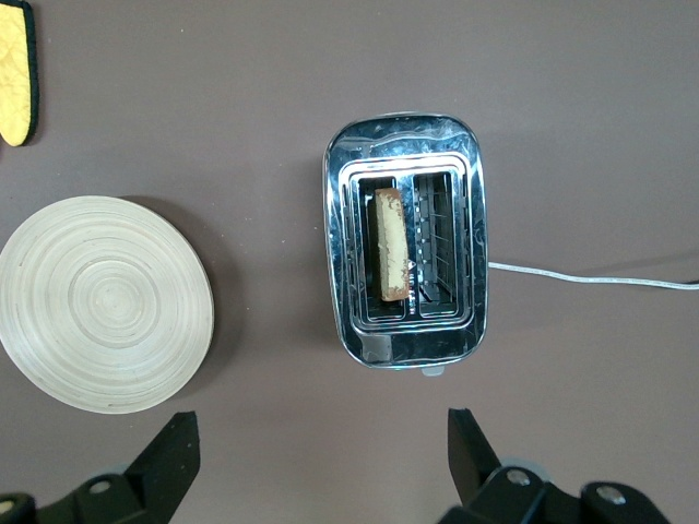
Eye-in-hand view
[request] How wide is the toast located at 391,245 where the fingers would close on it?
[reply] 2.5 centimeters.
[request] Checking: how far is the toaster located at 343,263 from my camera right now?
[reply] 41.2 centimeters.
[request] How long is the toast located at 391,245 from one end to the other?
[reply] 10.1 centimeters.
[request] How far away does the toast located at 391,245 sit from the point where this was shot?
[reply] 37.3 centimeters.
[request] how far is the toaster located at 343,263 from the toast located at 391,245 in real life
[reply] 6.0 centimeters.
